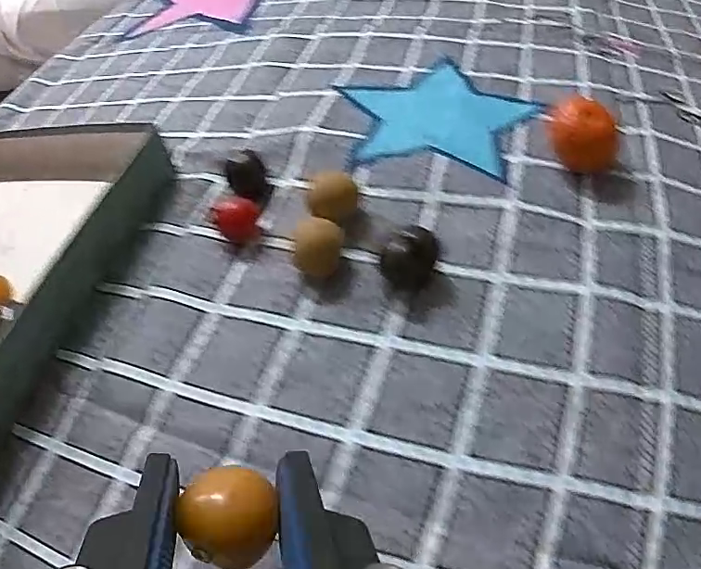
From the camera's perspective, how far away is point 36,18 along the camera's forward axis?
3.884 ft

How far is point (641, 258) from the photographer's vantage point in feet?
0.788

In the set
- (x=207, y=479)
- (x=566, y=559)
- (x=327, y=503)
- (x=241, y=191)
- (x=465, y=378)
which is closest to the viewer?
(x=207, y=479)

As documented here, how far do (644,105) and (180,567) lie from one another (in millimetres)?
355

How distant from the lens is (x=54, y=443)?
212 millimetres

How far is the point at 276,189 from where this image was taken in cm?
29.9

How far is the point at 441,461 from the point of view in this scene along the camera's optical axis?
0.635 ft

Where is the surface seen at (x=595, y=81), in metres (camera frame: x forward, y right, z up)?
(0.335, 0.166, 0.132)

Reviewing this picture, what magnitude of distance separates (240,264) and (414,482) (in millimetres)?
133

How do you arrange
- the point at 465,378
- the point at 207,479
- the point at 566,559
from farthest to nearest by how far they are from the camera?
the point at 465,378
the point at 566,559
the point at 207,479

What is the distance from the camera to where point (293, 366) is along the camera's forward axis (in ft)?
0.741

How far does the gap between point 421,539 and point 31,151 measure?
13.41 inches

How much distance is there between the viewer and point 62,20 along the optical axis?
1172mm

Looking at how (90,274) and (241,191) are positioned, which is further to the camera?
(241,191)

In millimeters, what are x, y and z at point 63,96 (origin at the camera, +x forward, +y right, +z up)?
(428, -238, 168)

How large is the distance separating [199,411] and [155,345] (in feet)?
0.139

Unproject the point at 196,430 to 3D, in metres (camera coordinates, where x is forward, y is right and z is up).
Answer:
(0.211, -0.059, -0.057)

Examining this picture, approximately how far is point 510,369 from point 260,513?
137 mm

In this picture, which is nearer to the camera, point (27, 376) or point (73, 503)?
point (73, 503)

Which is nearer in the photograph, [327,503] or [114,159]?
[327,503]

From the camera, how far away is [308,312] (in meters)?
0.243

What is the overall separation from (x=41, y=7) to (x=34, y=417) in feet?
4.462

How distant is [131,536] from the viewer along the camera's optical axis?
0.081 metres
